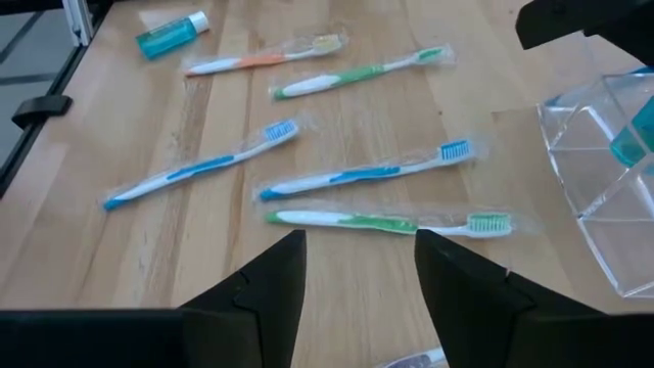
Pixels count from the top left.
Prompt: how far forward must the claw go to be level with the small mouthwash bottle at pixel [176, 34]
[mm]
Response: The remaining forward travel before the fingers are even with the small mouthwash bottle at pixel [176, 34] is 351 mm.

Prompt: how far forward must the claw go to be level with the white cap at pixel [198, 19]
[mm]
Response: The remaining forward travel before the fingers are even with the white cap at pixel [198, 19] is 368 mm.

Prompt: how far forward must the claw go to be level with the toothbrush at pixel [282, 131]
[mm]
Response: The remaining forward travel before the fingers are even with the toothbrush at pixel [282, 131] is 207 mm.

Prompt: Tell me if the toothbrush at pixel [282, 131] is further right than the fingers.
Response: no

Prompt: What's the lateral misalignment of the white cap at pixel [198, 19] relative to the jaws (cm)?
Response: Laterally, the white cap at pixel [198, 19] lies away from the gripper tips by 18 cm to the left.

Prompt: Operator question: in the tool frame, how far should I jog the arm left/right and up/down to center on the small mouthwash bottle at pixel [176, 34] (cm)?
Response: The sideways and vertical offset from the gripper's axis to the small mouthwash bottle at pixel [176, 34] is 20 cm to the left and 9 cm up.

